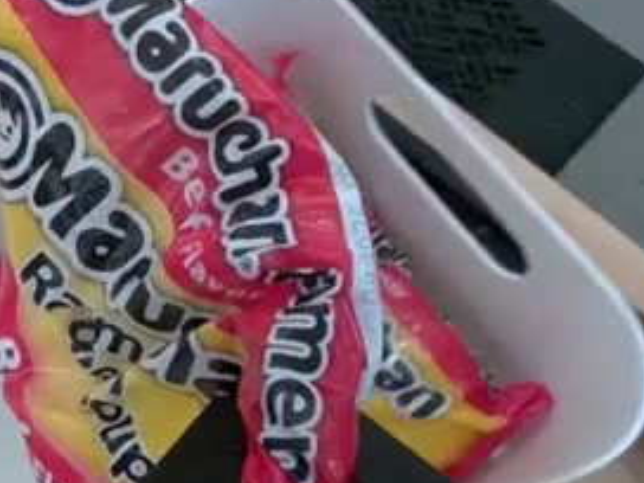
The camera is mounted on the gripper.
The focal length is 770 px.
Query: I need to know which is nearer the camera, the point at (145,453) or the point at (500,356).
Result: the point at (145,453)
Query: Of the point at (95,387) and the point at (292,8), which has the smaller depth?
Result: the point at (95,387)
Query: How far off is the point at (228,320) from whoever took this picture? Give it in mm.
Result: 104 mm
